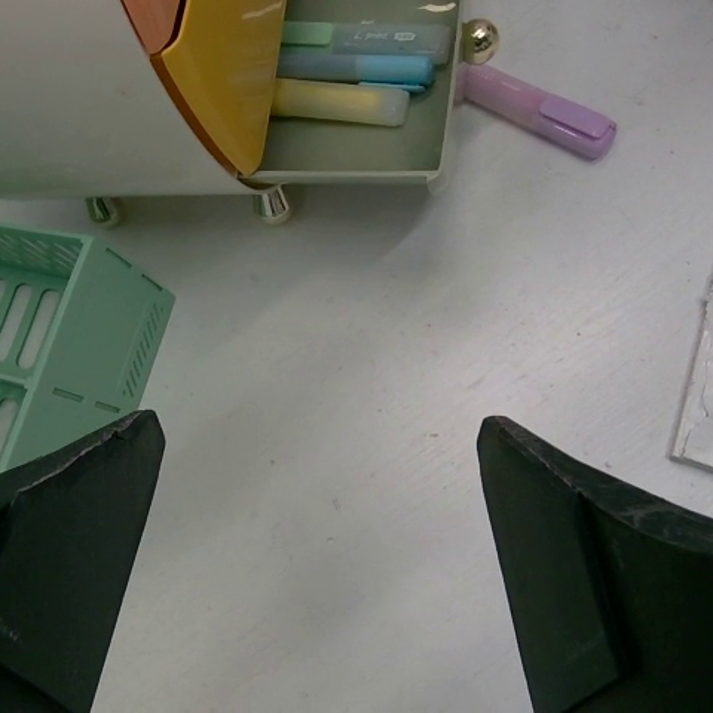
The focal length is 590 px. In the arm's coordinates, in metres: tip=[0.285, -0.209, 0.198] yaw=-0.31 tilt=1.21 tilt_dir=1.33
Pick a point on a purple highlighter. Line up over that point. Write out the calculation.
Purple highlighter: pixel (535, 101)
Where the gripper would land: (397, 496)
Offset right in the picture ≈ 0.092 m
Offset up in the picture ≈ 0.227 m
Picture right, in the arm's axes = (cos(yaw), sin(yaw)) = (cos(-0.31), sin(-0.31)) = (0.952, -0.305)
Picture up, in the arm's axes = (-sin(yaw), cos(yaw)) = (0.305, 0.952)
Move = offset right × picture right + offset up × picture up = 0.092 × (0.952, -0.305) + 0.227 × (0.305, 0.952) = (0.157, 0.188) m
Target = tip + move = (0.285, -0.209) + (0.157, 0.188) = (0.442, -0.021) m
Distance to move = √(0.157² + 0.188²) = 0.245 m
Lined up already (within 0.02 m)? 0.245 ≥ 0.02, so no
